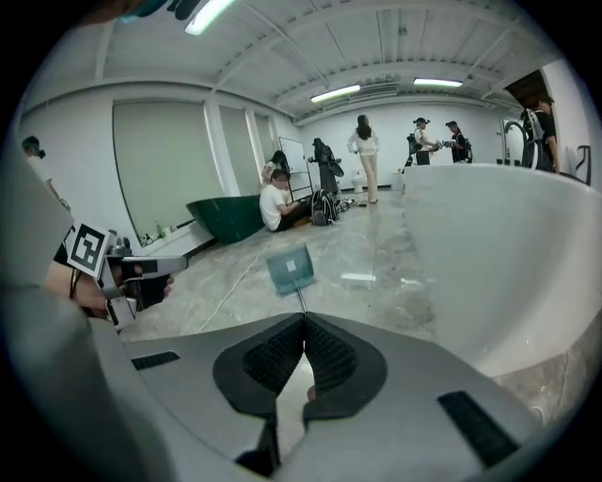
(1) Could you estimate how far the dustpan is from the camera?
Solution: About 0.82 m
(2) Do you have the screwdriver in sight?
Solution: No
